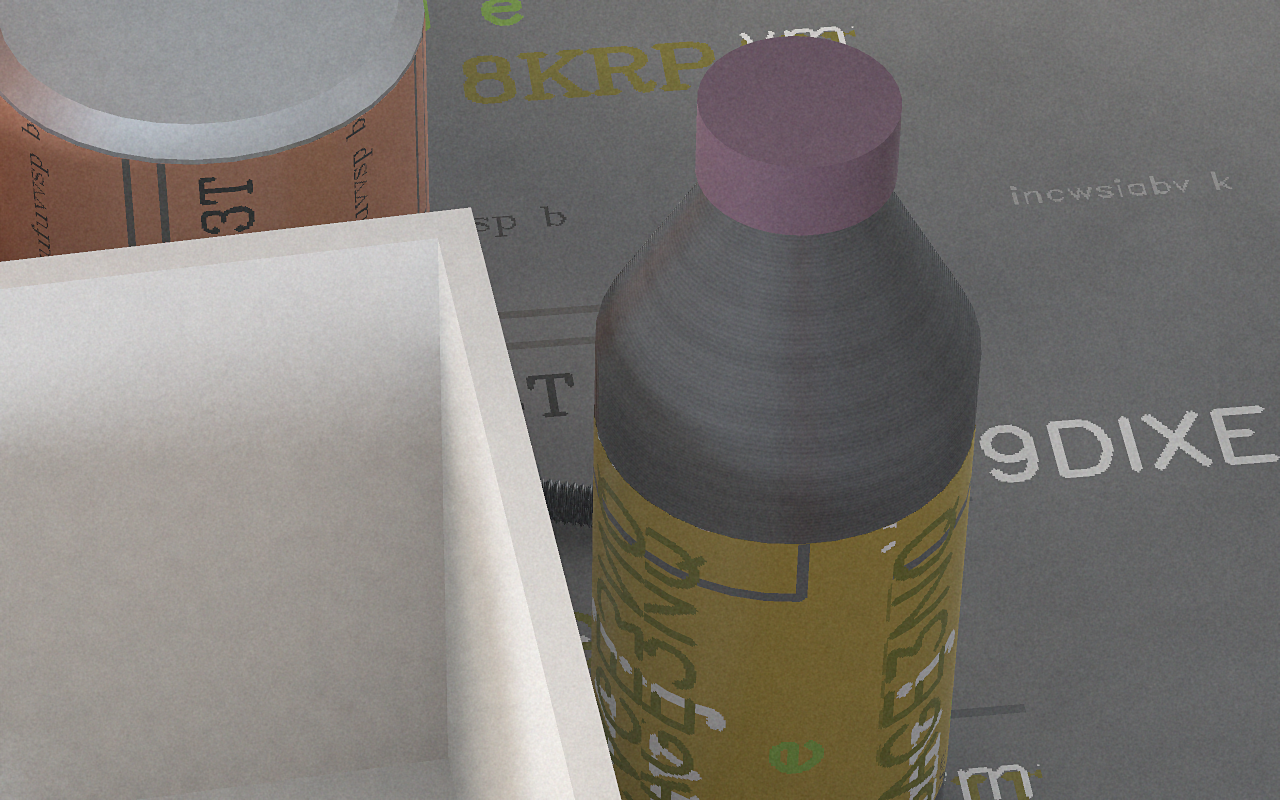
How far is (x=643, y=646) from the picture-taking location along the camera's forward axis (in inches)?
29.34

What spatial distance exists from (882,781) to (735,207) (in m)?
0.114

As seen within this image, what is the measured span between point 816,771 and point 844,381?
78 mm

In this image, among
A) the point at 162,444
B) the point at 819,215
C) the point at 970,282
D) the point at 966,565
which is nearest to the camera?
the point at 819,215

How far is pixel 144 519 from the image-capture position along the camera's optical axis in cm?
75.2

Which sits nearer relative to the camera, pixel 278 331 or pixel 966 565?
pixel 278 331

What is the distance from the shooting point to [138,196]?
2.506ft

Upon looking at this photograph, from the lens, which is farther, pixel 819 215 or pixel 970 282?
pixel 970 282

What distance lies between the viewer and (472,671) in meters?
0.749

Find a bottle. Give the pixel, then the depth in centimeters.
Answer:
[783, 456], 70.6 centimeters

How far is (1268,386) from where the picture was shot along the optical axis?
87.8 cm

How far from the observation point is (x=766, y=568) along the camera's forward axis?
0.720 m

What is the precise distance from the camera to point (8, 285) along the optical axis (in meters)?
0.714

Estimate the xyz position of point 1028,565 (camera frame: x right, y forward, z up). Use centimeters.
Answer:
(6.9, 84.3, -2.9)

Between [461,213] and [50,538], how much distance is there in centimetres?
8.6

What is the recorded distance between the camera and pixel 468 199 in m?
0.913

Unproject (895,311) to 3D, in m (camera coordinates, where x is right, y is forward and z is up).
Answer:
(0.038, 0.706, 0.013)

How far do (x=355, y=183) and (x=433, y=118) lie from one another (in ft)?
0.513
